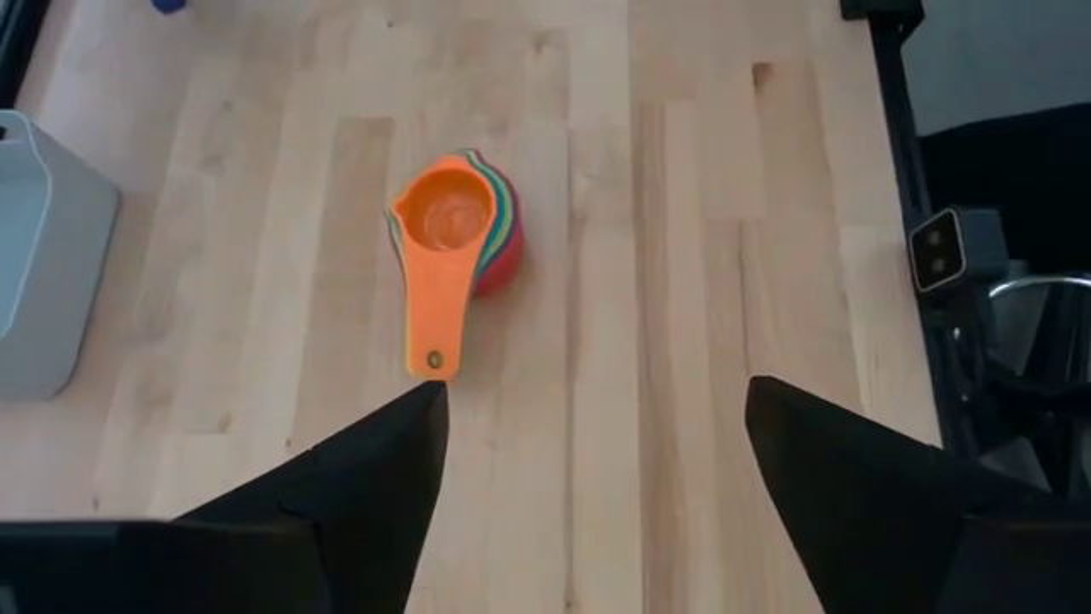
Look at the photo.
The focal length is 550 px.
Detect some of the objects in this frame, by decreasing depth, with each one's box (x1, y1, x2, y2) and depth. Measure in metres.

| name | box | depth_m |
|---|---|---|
| gray plastic bin | [0, 111, 119, 399] | 0.384 |
| orange measuring cup | [387, 150, 523, 380] | 0.347 |

